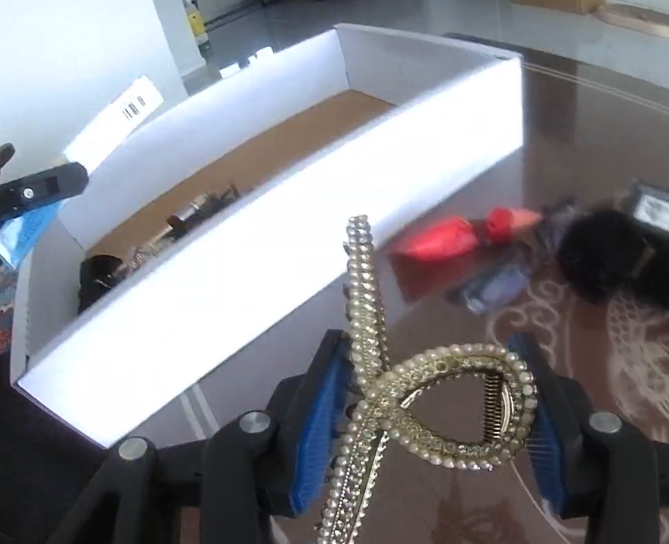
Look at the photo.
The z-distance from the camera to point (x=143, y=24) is 159 centimeters.
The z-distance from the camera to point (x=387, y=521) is 21 centimeters.
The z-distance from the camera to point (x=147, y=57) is 169 centimeters.
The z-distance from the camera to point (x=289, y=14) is 380 centimeters.
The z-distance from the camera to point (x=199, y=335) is 29 centimeters.
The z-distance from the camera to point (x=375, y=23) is 275 centimeters.
